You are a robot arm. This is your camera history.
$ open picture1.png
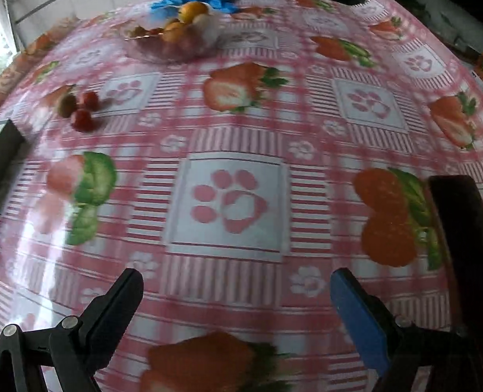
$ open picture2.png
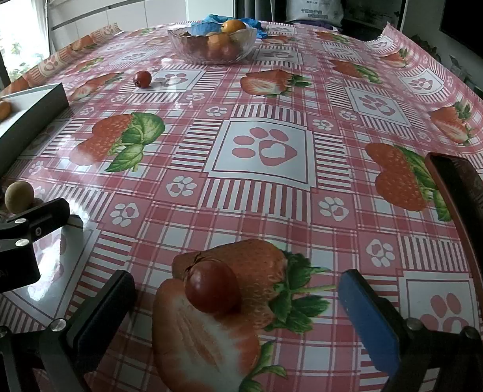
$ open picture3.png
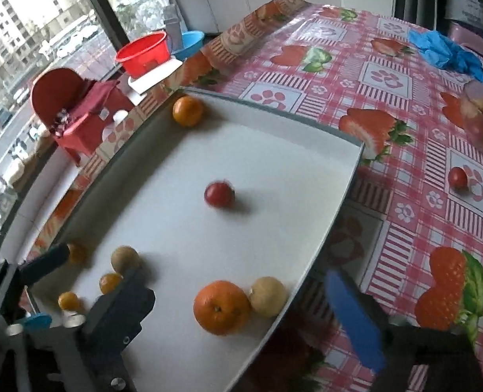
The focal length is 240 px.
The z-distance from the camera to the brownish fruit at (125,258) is 174 mm.
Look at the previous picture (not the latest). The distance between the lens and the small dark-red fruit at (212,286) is 93 mm.
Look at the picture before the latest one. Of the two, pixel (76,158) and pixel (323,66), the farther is pixel (323,66).
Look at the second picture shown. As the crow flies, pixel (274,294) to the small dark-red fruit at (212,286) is 33 mm.
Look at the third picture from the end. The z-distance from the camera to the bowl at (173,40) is 207 mm.
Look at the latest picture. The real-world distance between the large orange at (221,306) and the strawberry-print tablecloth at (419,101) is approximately 323 mm.
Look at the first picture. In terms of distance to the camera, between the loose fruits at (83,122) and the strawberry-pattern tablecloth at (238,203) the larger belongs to the loose fruits.
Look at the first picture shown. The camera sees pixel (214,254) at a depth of 135 mm.
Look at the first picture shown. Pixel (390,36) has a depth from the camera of 299 mm.
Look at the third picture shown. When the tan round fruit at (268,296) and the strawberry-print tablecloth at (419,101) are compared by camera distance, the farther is the strawberry-print tablecloth.
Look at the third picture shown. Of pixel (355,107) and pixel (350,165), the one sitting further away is pixel (355,107).
